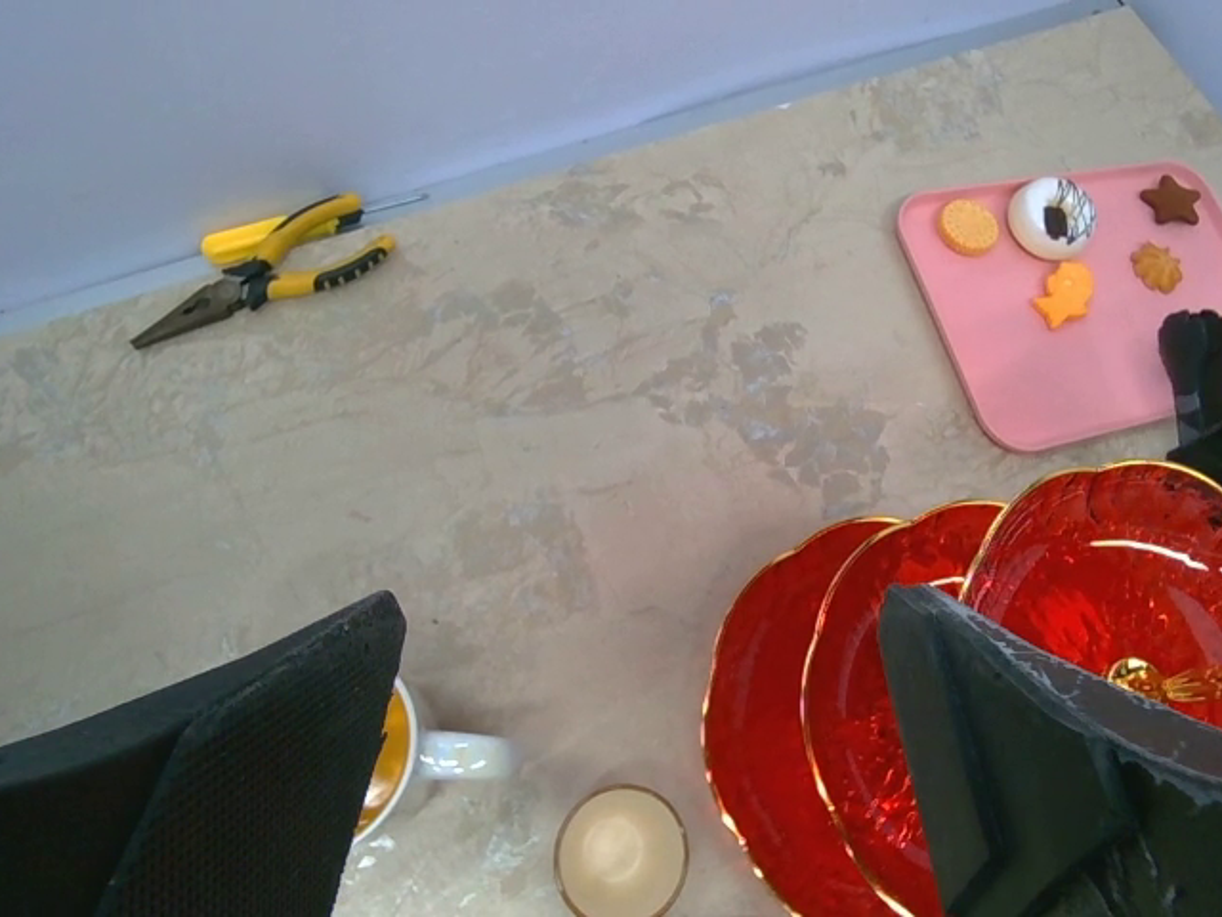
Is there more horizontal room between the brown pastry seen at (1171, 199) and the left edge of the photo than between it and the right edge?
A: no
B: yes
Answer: B
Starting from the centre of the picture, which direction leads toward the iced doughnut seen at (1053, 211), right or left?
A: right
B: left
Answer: A
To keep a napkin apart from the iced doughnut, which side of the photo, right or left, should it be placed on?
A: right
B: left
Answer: B
